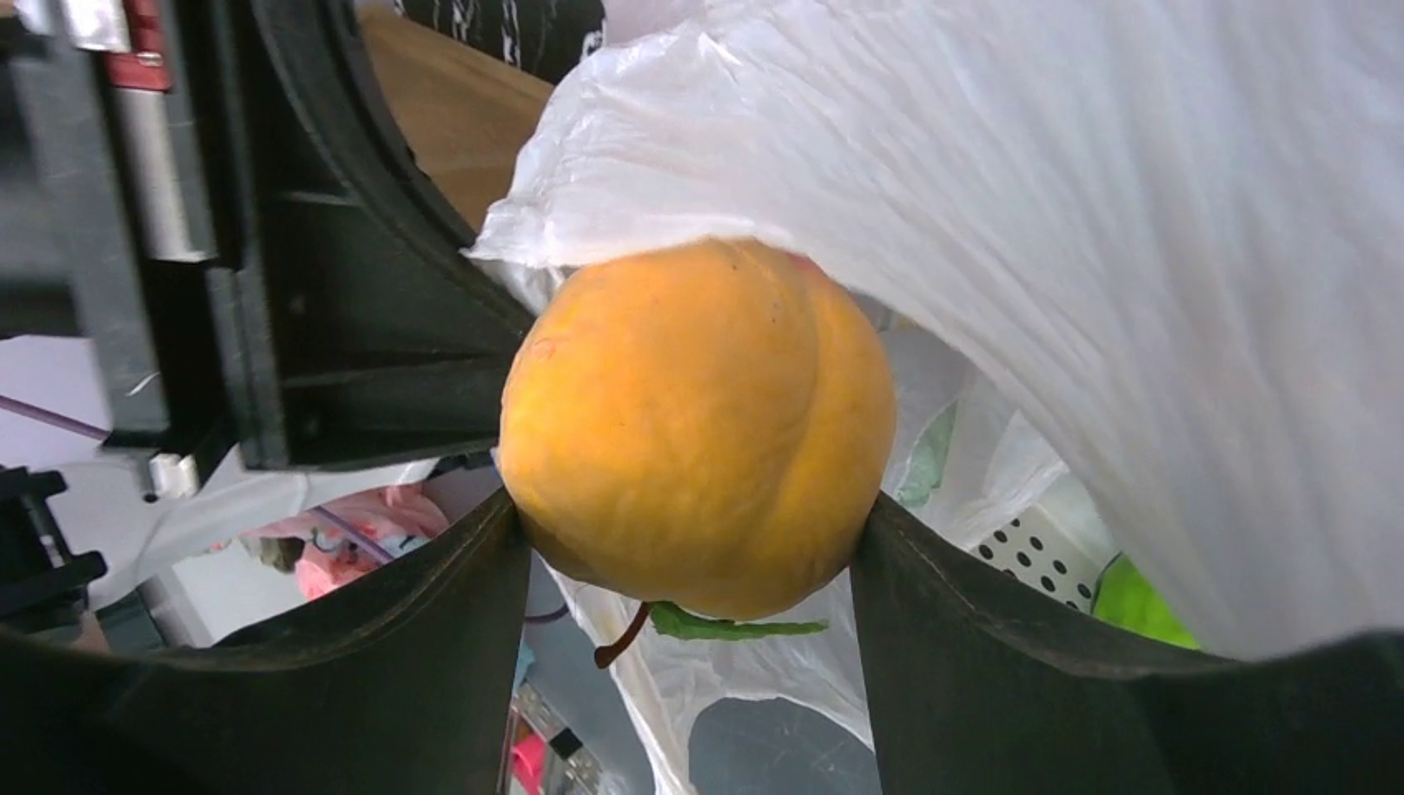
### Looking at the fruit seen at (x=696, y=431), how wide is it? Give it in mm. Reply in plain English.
The width across the fruit seen at (x=696, y=431) works out to 67 mm.

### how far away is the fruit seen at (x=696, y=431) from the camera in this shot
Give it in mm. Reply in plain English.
The fruit seen at (x=696, y=431) sits 112 mm from the camera.

